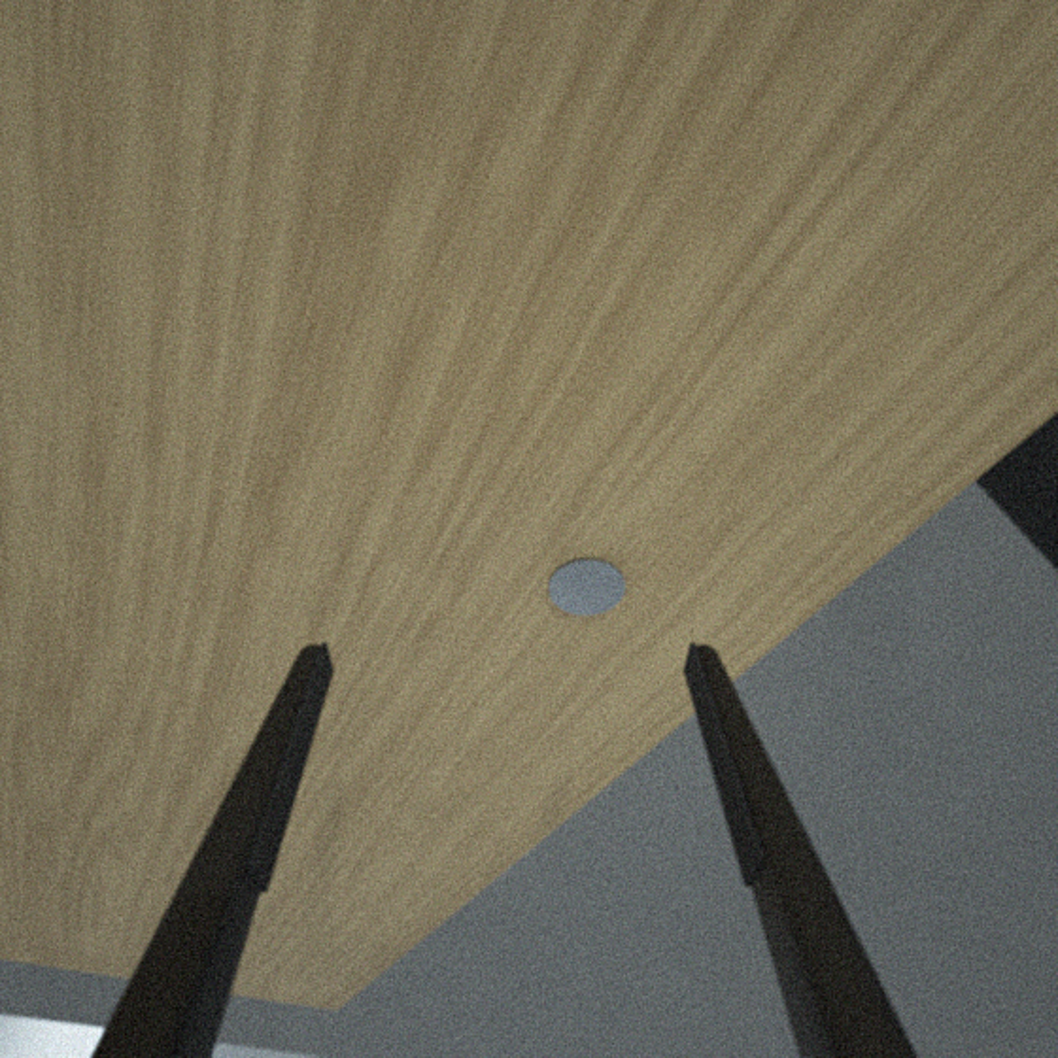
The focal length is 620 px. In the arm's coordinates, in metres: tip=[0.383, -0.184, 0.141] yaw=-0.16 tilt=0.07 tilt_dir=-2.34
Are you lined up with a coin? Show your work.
Coin: pixel (586, 586)
Spot straight below the gripper: (518, 516)
Offset right in the picture ≈ 0.019 m
Offset up in the picture ≈ -0.022 m
Picture right, in the arm's axes = (cos(yaw), sin(yaw)) = (cos(-0.16), sin(-0.16)) = (0.987, -0.159)
Picture up, in the arm's axes = (-sin(yaw), cos(yaw)) = (0.159, 0.987)
Move = offset right * picture right + offset up * picture up = 0.019 * (0.987, -0.159) + (-0.022) * (0.159, 0.987) = (0.015, -0.025) m
New position = tip + move = (0.383, -0.184) + (0.015, -0.025) = (0.398, -0.209) m
Length of the move = sqrt(0.015^2 + (-0.025)^2) = 0.029 m
Lined up (within 0.02 m)? 0.029 >= 0.02, so no
